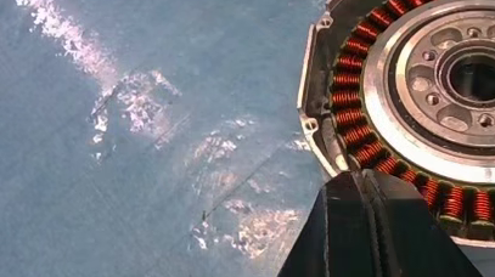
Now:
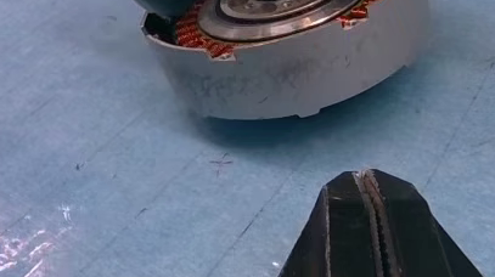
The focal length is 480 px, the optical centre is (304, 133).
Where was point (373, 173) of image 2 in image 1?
on the gripper
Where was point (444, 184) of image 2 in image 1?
out of view
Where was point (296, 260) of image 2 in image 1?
on the gripper
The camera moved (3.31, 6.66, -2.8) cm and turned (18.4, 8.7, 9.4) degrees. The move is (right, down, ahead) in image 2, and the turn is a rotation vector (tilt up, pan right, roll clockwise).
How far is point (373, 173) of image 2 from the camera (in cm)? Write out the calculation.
In image 1: it moves with the camera, so can't triangulate
Depth by eye ≈ 8.9 cm
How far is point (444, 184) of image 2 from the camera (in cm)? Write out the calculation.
In image 1: out of view, so can't triangulate
Depth by eye ≈ 13.6 cm
